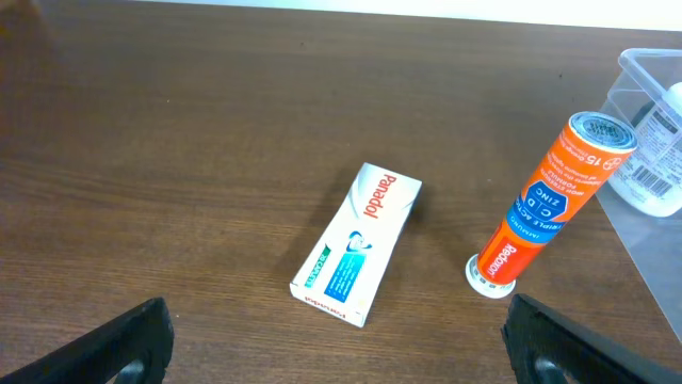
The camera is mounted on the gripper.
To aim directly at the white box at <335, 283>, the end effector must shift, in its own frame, down.
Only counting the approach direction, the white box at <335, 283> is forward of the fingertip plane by 9.7 cm.
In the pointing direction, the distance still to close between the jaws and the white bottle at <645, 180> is 16.5 cm.
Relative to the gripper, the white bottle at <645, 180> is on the right.
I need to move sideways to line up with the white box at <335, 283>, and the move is 0.4 cm left.
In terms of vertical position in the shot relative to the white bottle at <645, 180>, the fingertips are further down.
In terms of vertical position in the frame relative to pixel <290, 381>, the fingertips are further up.
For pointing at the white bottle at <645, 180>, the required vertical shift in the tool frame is down.
